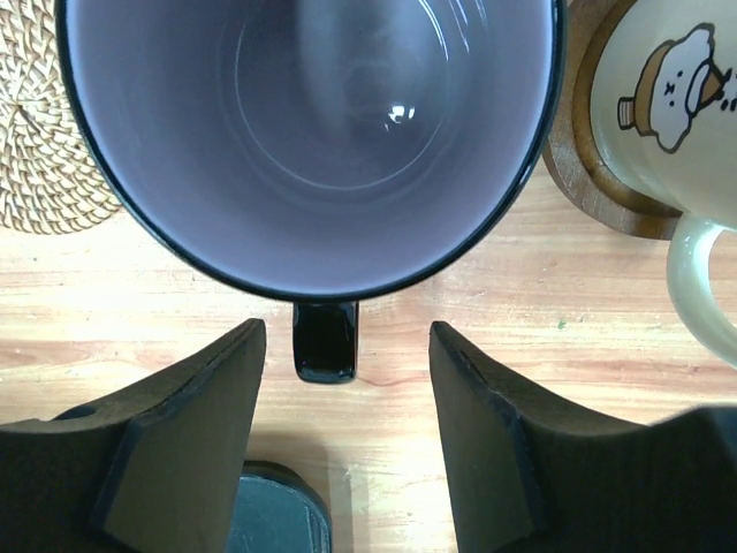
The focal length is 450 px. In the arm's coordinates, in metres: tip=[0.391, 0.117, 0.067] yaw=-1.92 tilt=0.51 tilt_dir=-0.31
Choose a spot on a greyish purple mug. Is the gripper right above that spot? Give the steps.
Greyish purple mug: at (312, 115)
Spot straight below the gripper: (345, 332)
Gap right in the image ≈ -0.013 m
Gap up in the image ≈ 0.068 m
Image right, in the arm's axes = (cos(yaw), sin(yaw)) = (cos(-1.92), sin(-1.92)) = (-0.342, -0.940)
Image up, in the arm's axes = (-sin(yaw), cos(yaw)) = (0.940, -0.342)
Move = gap right · image right + gap up · image up = -0.013 · (-0.342, -0.940) + 0.068 · (0.940, -0.342) = (0.068, -0.011) m
New position = tip + move = (0.391, 0.117) + (0.068, -0.011) = (0.459, 0.106) m
Distance to move = √(0.068² + (-0.011)²) = 0.069 m
Lined up (within 0.02 m)? 0.069 ≥ 0.02, so no
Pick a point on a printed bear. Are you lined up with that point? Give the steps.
Printed bear: at (674, 93)
Spot straight below the gripper: (345, 332)
Gap right in the image ≈ 0.085 m
Gap up in the image ≈ 0.074 m
Image right, in the arm's axes = (cos(yaw), sin(yaw)) = (cos(-1.92), sin(-1.92)) = (-0.342, -0.940)
Image up, in the arm's axes = (-sin(yaw), cos(yaw)) = (0.940, -0.342)
Move = gap right · image right + gap up · image up = 0.085 · (-0.342, -0.940) + 0.074 · (0.940, -0.342) = (0.040, -0.105) m
New position = tip + move = (0.391, 0.117) + (0.040, -0.105) = (0.431, 0.012) m
Distance to move = √(0.040² + (-0.105)²) = 0.112 m
Lined up (within 0.02 m)? 0.112 ≥ 0.02, so no
